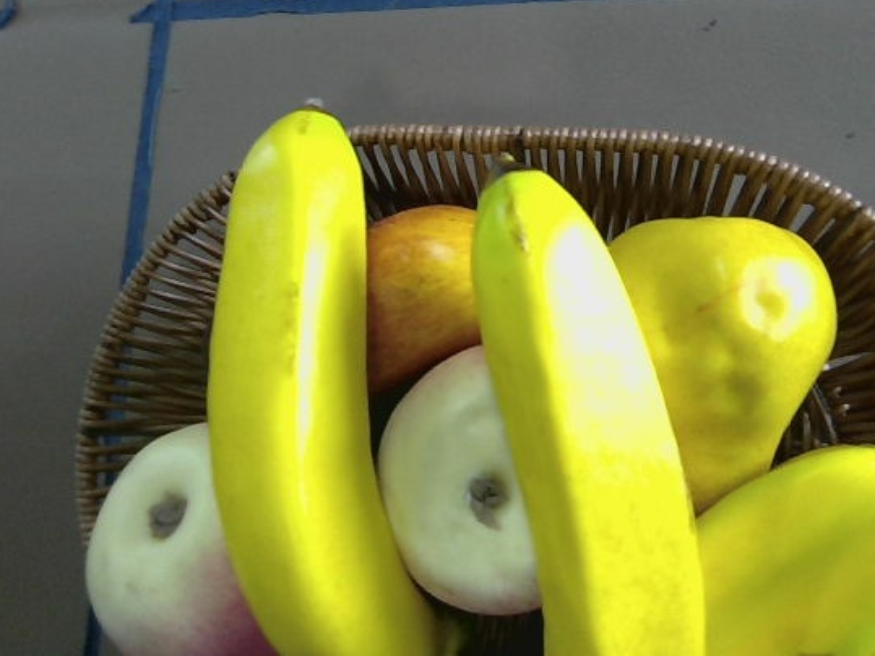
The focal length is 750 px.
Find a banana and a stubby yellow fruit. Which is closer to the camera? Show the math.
Banana: at (594, 453), depth ≈ 17.0 cm
Stubby yellow fruit: at (732, 297), depth ≈ 19.1 cm
Compare the depths: 17.0 < 19.1
Answer: banana
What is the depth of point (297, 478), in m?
0.188
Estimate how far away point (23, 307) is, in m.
0.349
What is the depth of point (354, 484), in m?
0.199
